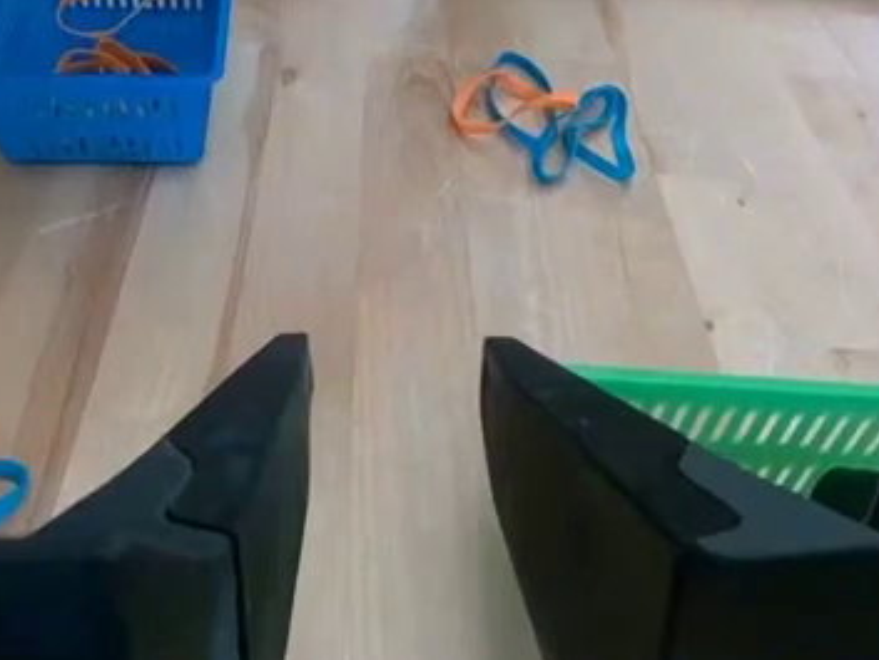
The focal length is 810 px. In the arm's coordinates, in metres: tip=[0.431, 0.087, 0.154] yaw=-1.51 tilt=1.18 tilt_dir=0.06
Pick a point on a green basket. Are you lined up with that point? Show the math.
Green basket: at (817, 449)
Where the gripper would land if lowered straight down: below the picture
Offset right in the picture ≈ 0.141 m
Offset up in the picture ≈ 0.069 m
Picture right, in the arm's axes = (cos(yaw), sin(yaw)) = (cos(-1.51), sin(-1.51)) = (0.061, -0.998)
Picture up, in the arm's axes = (-sin(yaw), cos(yaw)) = (0.998, 0.061)
Move = offset right × picture right + offset up × picture up = 0.141 × (0.061, -0.998) + 0.069 × (0.998, 0.061) = (0.077, -0.137) m
New position = tip + move = (0.431, 0.087) + (0.077, -0.137) = (0.508, -0.050) m
Distance to move = √(0.077² + (-0.137)²) = 0.157 m
Lined up (within 0.02 m)? 0.157 ≥ 0.02, so no
